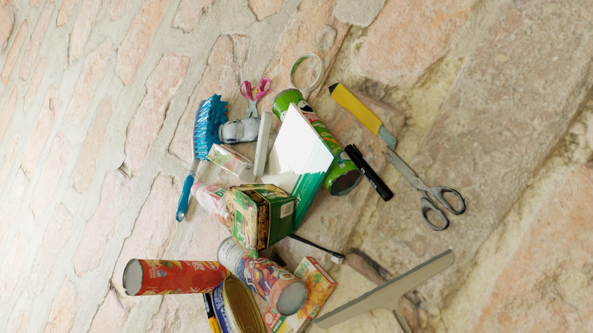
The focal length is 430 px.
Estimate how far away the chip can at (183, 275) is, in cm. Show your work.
Opposite edges: (123, 273), (230, 273)
True size parallel to the image plane: about 21.7 cm
Apparent size = 230 - 123 = 107 px
Depth = focal length * true size / apparent size = 430 * 21.7 / 107 = 87.2 cm
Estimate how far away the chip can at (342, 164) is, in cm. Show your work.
Opposite edges: (278, 93), (351, 190)
True size parallel to the image plane: about 23.4 cm
Apparent size = sqrt((351 - 278)^2 + (190 - 93)^2) = 121 px
Depth = focal length * true size / apparent size = 430 * 23.4 / 121 = 83.2 cm
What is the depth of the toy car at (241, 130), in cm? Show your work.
Opposite edges: (218, 135), (259, 127)
True size parallel to the image plane: about 9.4 cm
Apparent size = sqrt((259 - 218)^2 + (135 - 127)^2) = 42 px
Depth = focal length * true size / apparent size = 430 * 9.4 / 42 = 96.2 cm
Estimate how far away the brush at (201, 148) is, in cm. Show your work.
Opposite edges: (208, 98), (184, 218)
True size parallel to the image plane: about 29.8 cm
Apparent size = sqrt((208 - 184)^2 + (218 - 98)^2) = 122 px
Depth = focal length * true size / apparent size = 430 * 29.8 / 122 = 105.0 cm
